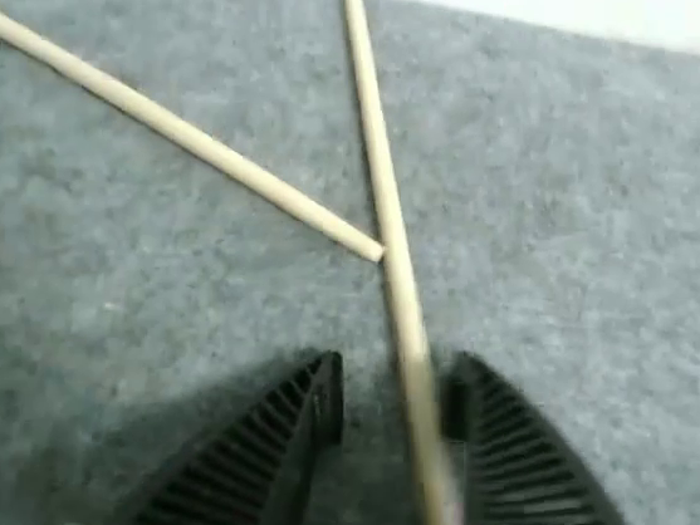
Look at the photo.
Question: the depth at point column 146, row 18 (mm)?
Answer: 171 mm.

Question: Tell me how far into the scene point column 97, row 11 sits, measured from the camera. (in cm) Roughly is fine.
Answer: 17 cm.

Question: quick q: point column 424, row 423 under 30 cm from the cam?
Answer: Yep.

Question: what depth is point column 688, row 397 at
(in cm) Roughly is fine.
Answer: 14 cm.

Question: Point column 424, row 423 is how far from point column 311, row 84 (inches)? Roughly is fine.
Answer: 4 in.

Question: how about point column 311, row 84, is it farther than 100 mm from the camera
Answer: Yep.

